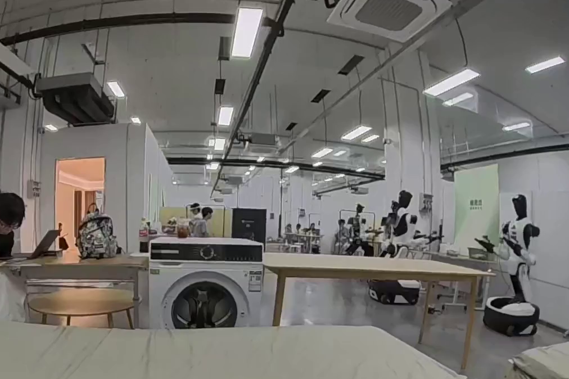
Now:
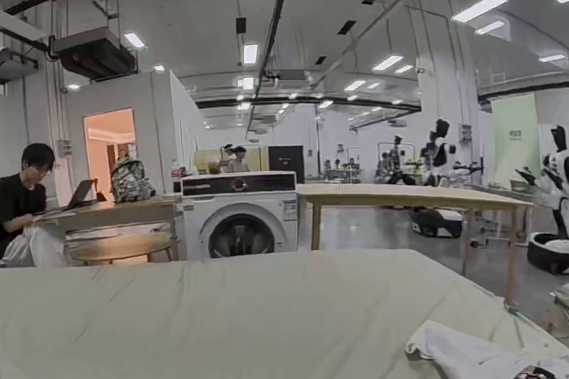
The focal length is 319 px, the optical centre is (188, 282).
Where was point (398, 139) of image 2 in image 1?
[360, 207]
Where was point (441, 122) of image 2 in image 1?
[404, 194]
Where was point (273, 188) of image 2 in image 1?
[240, 258]
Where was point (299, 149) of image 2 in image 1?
[262, 213]
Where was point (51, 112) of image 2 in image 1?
[25, 150]
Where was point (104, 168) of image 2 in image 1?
[69, 213]
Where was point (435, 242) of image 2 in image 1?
[391, 309]
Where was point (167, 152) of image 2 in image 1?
[134, 204]
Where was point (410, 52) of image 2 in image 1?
[379, 123]
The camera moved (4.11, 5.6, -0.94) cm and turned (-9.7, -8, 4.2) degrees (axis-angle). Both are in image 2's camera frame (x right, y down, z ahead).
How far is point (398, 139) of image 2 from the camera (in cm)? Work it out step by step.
Match in image 1: (360, 207)
Lens distortion: too large to triangulate
Estimated depth ≈ 525.5 cm
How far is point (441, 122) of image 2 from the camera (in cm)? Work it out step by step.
Match in image 1: (404, 194)
Lens distortion: too large to triangulate
Estimated depth ≈ 297.1 cm
